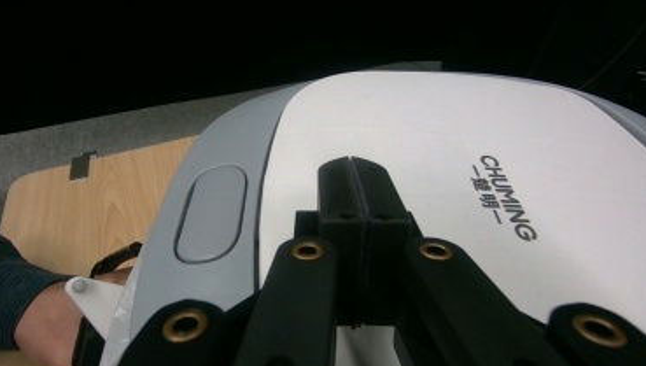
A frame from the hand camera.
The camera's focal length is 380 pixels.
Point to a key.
No key in this image
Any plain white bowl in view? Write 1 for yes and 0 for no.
0
